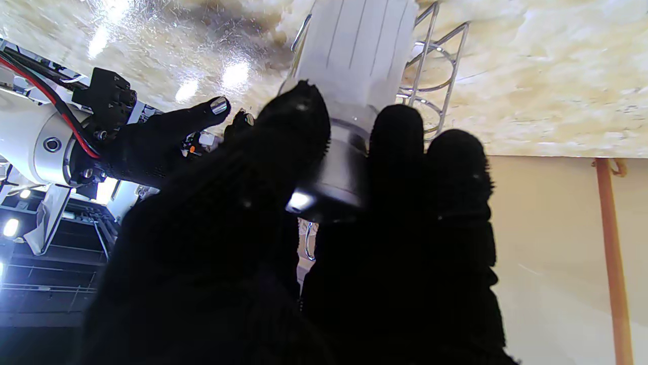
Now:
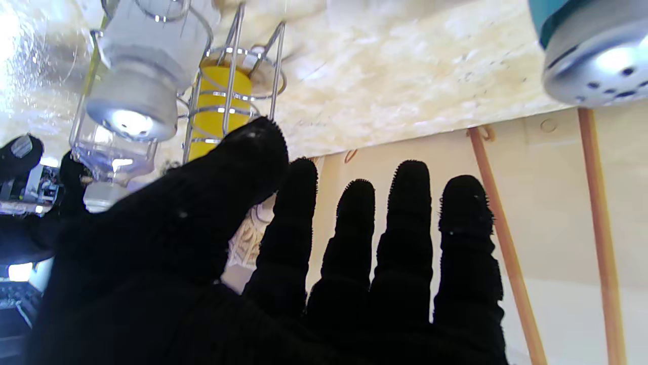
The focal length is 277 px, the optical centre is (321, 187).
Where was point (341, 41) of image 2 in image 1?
[514, 55]
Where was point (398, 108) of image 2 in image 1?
[532, 125]
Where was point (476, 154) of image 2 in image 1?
[599, 186]
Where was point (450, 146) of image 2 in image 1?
[569, 171]
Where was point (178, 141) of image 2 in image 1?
hidden
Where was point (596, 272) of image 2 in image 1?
out of view
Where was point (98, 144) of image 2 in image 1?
hidden
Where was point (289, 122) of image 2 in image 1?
hidden
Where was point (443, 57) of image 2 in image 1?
[613, 86]
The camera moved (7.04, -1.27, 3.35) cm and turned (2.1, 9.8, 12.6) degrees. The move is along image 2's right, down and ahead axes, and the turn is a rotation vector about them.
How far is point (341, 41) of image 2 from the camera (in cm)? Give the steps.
In image 1: (514, 55)
Lens distortion: small
With the camera's turn undone = (514, 55) rotated by (-2.1, -9.8, -12.6) degrees = (421, 48)
Disparity in x = 421 − 341 = 80 px
Pixels from centre = 421 − 321 = 100 px
Depth = (focal length × move right − pixels from centre × move ahead) ÷ disparity = (277 × 7.04 − 100 × 3.35) ÷ 80 = (1950.08 − 335) ÷ 80 = 1615.08 ÷ 80 = 20.2 cm
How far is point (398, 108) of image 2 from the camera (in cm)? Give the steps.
In image 1: (532, 125)
Lens distortion: small
With the camera's turn undone = (532, 125) rotated by (-2.1, -9.8, -12.6) degrees = (449, 106)
Disparity in x = 449 − 398 = 51 px
Pixels from centre = 449 − 321 = 128 px
Depth = (focal length × move right − pixels from centre × move ahead) ÷ disparity = (277 × 7.04 − 128 × 3.35) ÷ 51 = (1950.08 − 428.8) ÷ 51 = 1521.28 ÷ 51 = 29.8 cm
